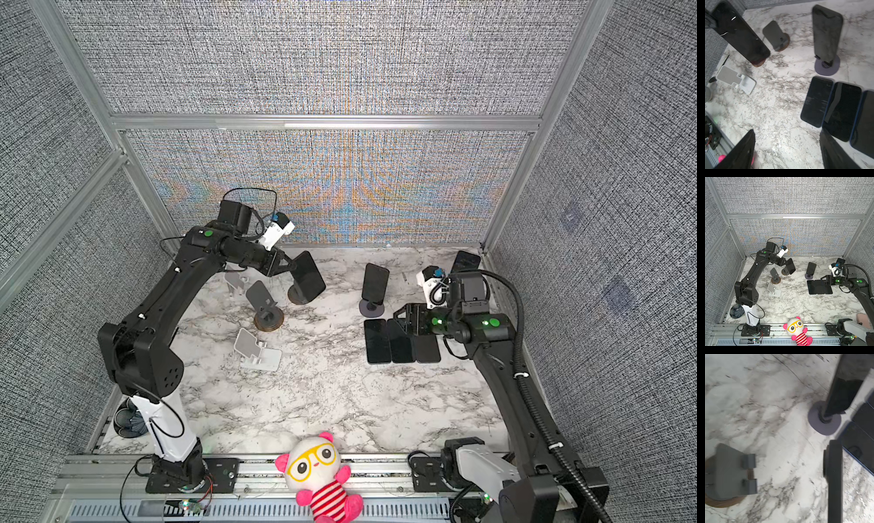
1. Pick the nearer of the point at (x=836, y=409) and the phone at (x=834, y=488).
The phone at (x=834, y=488).
2. Is the distance from the camera to the point at (x=856, y=379) greater than the distance to the point at (x=859, y=426)? Write 1 for yes and 0 for no.
0
3. So how far away from us is the point at (x=807, y=470) in this picture, in centimetres?
35.2 cm.
4. camera to the point at (x=747, y=398) distance pls
[centimetres]
39.1 cm.
